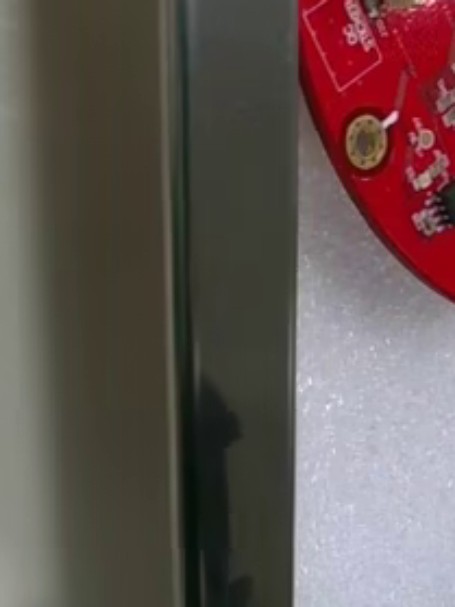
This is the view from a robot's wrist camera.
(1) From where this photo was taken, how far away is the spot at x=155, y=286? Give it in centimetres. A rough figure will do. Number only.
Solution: 12
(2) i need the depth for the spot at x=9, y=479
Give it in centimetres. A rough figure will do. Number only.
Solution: 11
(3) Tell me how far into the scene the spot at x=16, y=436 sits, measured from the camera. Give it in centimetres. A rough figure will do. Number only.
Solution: 11
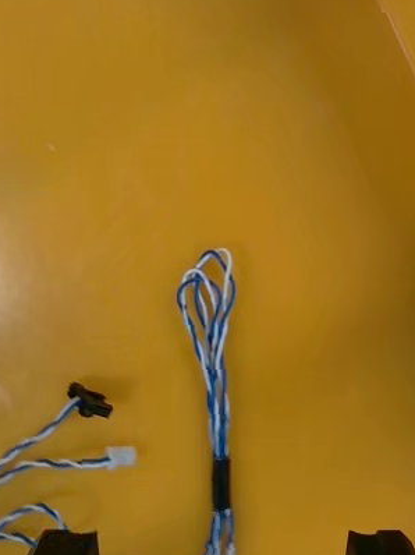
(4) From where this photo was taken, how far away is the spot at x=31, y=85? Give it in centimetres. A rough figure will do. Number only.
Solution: 15
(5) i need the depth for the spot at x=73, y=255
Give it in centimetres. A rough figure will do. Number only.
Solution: 16
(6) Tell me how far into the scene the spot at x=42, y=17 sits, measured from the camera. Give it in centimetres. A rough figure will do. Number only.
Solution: 15
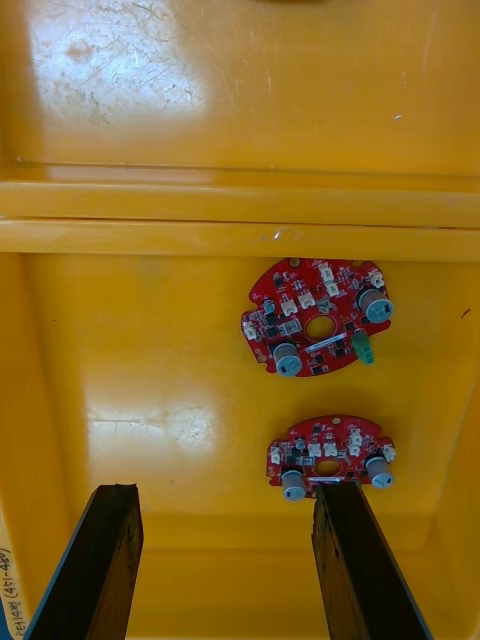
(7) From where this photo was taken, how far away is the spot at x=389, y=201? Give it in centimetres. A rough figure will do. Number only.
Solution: 17
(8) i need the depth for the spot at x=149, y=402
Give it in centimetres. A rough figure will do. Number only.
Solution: 28
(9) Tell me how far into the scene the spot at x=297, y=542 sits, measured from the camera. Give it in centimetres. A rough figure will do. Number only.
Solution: 33
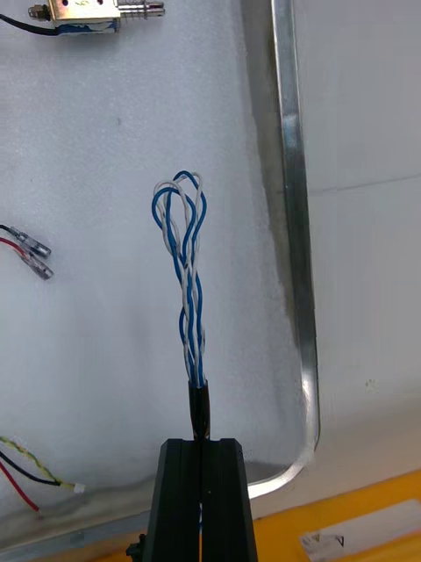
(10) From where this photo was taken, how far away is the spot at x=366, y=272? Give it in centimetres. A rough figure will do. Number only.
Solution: 23
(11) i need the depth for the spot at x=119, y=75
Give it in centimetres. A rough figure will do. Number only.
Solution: 17
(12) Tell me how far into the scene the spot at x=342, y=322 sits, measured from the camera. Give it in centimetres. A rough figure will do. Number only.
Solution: 23
